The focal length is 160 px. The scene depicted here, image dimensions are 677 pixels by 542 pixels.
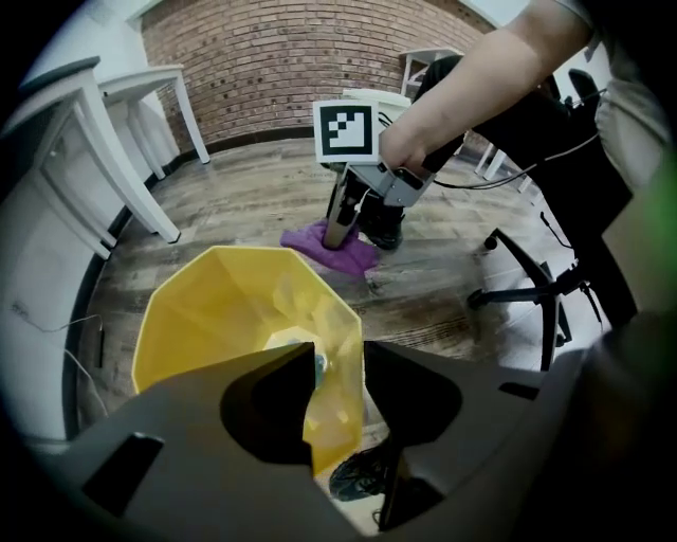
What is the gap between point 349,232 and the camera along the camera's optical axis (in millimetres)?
248

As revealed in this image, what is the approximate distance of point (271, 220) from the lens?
22.37 inches

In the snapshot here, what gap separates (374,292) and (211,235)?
638mm

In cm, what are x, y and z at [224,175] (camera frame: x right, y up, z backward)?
(-68.8, 55.2, -76.2)

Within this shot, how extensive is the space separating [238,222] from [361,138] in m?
0.599

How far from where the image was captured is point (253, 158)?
2.857ft

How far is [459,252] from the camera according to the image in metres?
0.551

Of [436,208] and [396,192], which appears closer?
[396,192]

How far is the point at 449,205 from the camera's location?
0.709m

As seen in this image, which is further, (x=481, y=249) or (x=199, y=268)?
(x=481, y=249)

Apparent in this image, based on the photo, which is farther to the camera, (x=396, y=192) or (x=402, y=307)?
(x=402, y=307)

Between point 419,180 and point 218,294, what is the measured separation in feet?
0.912

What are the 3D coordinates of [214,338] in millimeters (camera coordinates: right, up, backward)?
(-145, -83, -148)

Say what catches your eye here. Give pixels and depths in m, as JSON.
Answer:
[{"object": "yellow trash bin", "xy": [211, 318], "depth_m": 0.145}]

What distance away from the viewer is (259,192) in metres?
0.663

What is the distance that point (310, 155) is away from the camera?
2.941ft

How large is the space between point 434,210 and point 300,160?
0.799m

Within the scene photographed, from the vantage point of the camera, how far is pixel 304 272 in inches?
5.80
